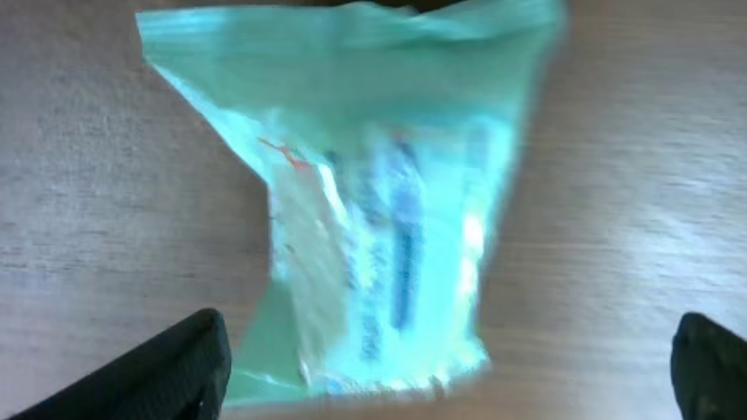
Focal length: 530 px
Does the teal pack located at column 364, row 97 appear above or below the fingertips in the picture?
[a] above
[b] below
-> a
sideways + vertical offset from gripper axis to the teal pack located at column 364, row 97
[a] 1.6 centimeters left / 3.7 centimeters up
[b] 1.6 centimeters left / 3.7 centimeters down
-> a
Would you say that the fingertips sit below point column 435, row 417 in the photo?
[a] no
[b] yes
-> a
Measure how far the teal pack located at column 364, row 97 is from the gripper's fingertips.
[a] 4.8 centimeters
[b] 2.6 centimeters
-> a
